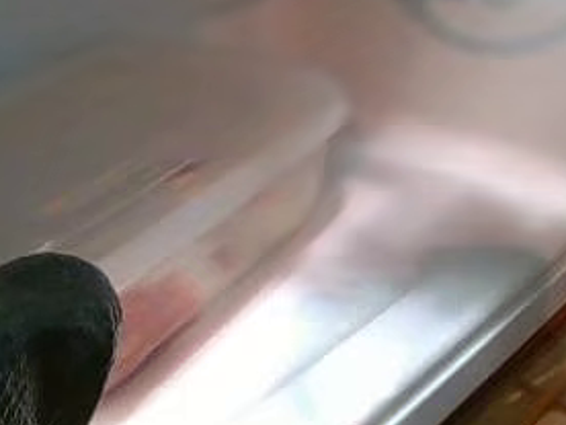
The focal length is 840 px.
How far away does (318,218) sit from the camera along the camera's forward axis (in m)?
0.36

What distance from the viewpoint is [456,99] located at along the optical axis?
1.326 ft

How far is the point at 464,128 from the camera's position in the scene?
1.336 feet

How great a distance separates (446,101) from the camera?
0.41 meters

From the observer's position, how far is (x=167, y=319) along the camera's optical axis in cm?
28.2

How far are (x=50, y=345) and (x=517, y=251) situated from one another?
291mm

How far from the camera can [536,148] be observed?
38.5 centimetres

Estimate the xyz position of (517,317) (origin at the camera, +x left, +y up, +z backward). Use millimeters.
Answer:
(-92, -41, -324)

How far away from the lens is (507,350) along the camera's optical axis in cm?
32.7

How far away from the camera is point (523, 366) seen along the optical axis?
35.7cm

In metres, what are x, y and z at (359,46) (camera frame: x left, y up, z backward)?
(-0.039, 0.086, -0.431)

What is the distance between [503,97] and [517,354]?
118 mm

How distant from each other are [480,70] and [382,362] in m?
0.17

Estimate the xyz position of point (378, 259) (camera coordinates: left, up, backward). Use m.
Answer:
(-0.039, -0.019, -0.341)

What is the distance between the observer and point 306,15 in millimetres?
444
